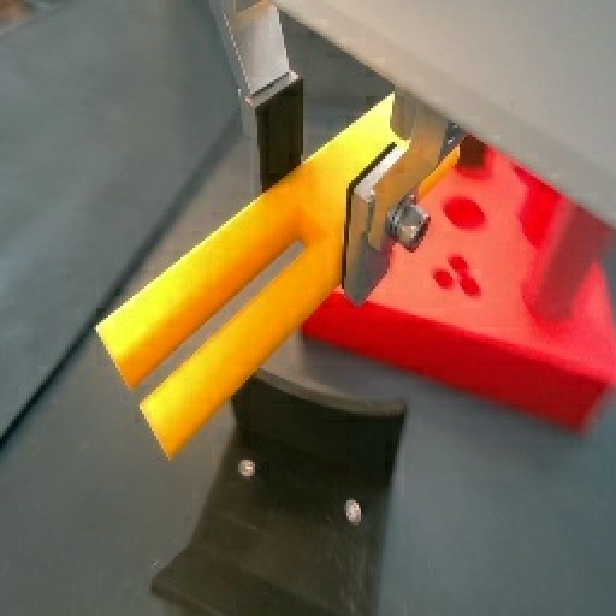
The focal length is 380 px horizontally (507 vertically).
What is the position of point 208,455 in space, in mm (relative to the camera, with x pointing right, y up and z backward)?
(-69, -83, -279)

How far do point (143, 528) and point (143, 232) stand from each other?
0.788 feet

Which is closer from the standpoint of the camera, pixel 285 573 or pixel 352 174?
pixel 352 174

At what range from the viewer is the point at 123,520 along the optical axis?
0.26 m

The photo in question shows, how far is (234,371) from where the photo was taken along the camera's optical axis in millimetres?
118

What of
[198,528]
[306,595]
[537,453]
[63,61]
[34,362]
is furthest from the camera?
[63,61]

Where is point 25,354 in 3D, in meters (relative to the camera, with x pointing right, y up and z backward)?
(-0.230, -0.029, -0.310)

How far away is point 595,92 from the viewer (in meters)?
0.06

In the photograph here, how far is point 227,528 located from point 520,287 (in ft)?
0.83

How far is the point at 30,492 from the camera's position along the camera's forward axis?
0.27m

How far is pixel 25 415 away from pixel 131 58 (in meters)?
0.33

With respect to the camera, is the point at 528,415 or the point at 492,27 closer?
the point at 492,27

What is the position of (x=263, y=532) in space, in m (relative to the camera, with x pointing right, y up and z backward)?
(-0.024, -0.109, -0.242)

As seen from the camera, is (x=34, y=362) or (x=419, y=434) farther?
(x=34, y=362)

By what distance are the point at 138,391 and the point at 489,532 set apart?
10.80 inches

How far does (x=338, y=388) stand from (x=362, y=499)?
73mm

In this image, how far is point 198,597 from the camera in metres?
0.20

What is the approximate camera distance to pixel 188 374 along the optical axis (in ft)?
0.37

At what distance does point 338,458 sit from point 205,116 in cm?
40.3

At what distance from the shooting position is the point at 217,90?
1.779 ft

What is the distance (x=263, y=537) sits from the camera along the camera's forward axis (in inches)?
9.47

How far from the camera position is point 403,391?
0.993 ft

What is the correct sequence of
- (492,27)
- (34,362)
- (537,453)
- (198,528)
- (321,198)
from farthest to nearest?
1. (34,362)
2. (537,453)
3. (198,528)
4. (321,198)
5. (492,27)
